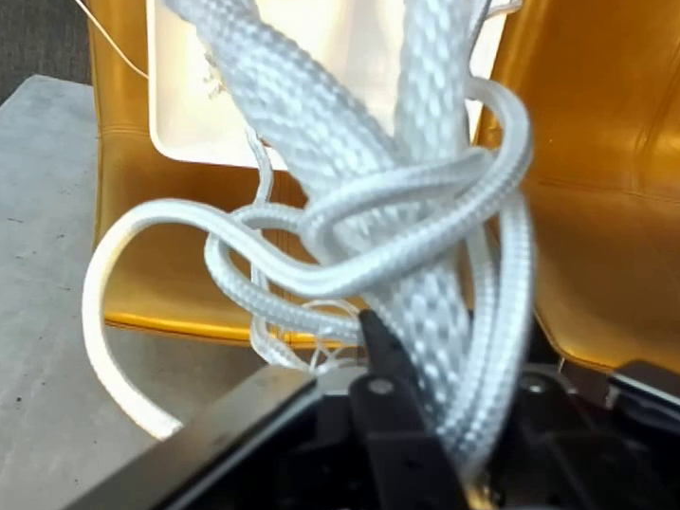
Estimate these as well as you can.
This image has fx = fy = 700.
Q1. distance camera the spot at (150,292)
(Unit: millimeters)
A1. Roughly 615 millimeters.

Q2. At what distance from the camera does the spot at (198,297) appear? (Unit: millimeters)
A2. Somewhere near 624 millimeters.

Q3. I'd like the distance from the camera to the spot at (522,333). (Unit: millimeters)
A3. 142 millimeters, roughly.

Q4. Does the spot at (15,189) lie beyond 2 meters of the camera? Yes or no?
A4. No

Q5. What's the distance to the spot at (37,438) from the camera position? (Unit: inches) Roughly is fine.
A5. The camera is 25 inches from the spot at (37,438).

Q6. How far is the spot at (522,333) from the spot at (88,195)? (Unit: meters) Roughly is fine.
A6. 1.06 meters

